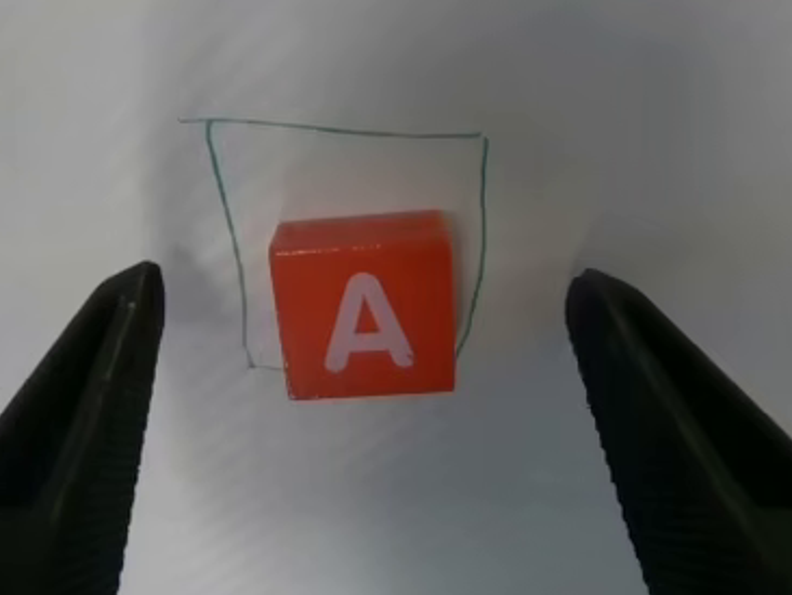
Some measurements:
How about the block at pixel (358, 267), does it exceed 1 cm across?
Yes.

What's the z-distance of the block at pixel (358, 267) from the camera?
11.5 cm.

